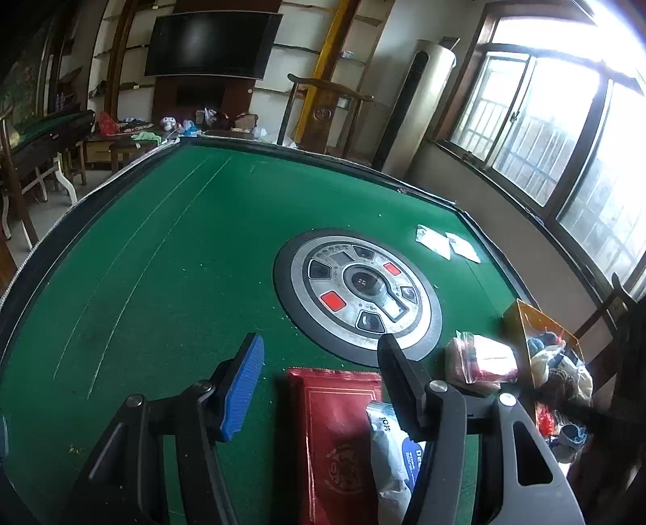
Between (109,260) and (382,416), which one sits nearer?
(382,416)

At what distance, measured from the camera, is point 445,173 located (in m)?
1.652

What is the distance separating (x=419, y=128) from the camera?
5.569 ft

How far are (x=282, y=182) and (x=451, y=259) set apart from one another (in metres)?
0.358

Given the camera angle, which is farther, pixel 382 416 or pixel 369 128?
pixel 369 128

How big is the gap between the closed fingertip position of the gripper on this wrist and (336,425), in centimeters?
7.5

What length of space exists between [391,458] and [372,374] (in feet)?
0.289

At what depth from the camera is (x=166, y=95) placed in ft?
5.179

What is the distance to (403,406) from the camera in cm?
7.4

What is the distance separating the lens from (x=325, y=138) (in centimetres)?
119.2

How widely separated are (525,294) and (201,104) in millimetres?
2613

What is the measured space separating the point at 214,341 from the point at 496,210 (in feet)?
5.063

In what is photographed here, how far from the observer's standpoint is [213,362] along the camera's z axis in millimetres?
179

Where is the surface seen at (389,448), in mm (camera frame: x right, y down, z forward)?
(44, 110, 124)

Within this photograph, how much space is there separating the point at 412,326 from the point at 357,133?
7.397 ft

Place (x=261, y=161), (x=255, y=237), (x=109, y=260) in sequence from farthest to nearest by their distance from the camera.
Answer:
(x=261, y=161) → (x=255, y=237) → (x=109, y=260)

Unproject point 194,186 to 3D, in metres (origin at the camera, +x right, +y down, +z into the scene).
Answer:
(-0.210, -0.146, 0.361)

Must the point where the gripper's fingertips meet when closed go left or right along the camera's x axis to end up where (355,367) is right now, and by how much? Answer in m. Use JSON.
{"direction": "right", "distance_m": 0.033}

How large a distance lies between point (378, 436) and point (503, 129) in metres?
1.885

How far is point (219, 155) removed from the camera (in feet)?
1.584

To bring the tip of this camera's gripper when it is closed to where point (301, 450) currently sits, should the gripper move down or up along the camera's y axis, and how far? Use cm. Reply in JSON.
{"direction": "down", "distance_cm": 8.3}

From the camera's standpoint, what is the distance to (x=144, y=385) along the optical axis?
0.467ft

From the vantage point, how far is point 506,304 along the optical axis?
0.385 meters

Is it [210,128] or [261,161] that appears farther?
[210,128]

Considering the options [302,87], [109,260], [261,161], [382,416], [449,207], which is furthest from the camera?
[302,87]

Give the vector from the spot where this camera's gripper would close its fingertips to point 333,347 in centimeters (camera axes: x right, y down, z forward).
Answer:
(1.3, 3.4, 9.4)

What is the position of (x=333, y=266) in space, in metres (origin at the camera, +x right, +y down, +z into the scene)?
(0.017, -0.008, 0.309)
